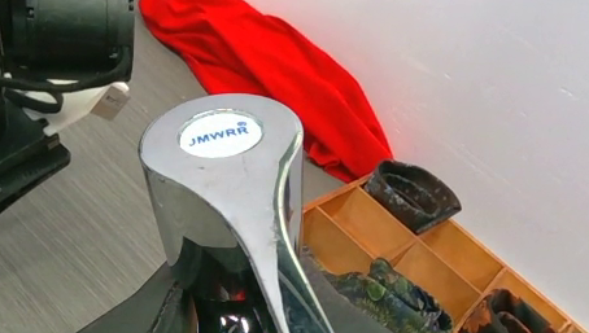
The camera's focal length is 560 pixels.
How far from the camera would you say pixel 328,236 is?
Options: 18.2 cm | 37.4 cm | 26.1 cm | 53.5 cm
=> 53.5 cm
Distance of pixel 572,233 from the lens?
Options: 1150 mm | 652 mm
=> 652 mm
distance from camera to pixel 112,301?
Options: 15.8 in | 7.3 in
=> 15.8 in
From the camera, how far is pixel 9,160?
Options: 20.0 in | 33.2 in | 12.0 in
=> 12.0 in
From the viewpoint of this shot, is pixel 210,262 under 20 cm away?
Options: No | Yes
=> Yes
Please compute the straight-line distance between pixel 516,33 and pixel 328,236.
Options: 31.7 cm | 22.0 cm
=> 31.7 cm
